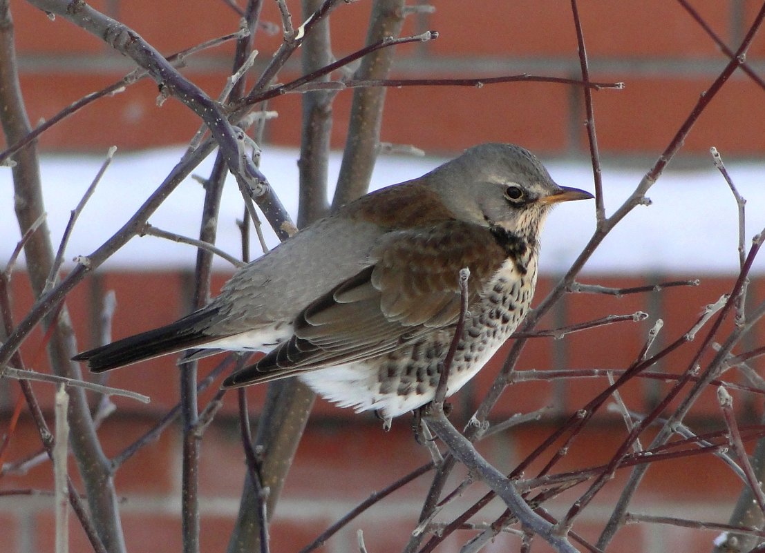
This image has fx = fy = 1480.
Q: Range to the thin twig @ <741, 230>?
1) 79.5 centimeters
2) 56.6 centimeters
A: 2) 56.6 centimeters
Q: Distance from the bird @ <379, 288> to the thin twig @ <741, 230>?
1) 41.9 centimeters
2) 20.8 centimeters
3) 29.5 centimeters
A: 2) 20.8 centimeters
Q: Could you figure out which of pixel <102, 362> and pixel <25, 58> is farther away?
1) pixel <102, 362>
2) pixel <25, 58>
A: 2) pixel <25, 58>
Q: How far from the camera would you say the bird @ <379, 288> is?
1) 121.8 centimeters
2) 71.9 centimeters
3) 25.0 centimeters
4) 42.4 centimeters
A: 2) 71.9 centimeters
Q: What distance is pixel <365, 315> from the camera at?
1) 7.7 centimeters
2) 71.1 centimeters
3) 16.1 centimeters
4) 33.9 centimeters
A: 2) 71.1 centimeters
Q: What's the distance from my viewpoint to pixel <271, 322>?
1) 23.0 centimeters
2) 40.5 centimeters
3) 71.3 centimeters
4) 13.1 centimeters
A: 3) 71.3 centimeters
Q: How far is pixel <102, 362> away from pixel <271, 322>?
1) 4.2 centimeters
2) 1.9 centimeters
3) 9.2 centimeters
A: 3) 9.2 centimeters
